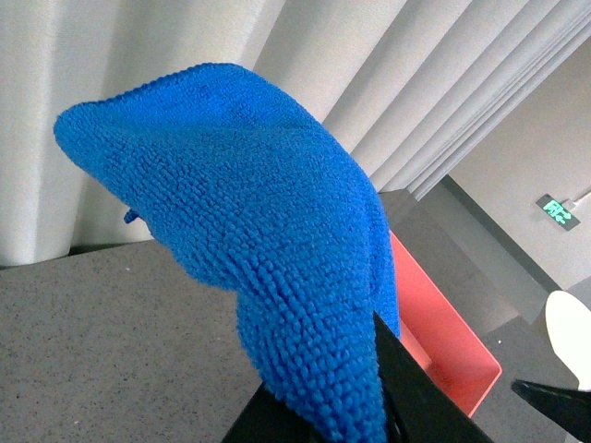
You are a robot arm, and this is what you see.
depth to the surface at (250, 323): 0.071 m
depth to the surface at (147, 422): 0.396 m
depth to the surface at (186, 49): 0.350 m
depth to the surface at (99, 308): 0.457 m
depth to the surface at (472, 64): 0.677 m
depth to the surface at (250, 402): 0.062 m
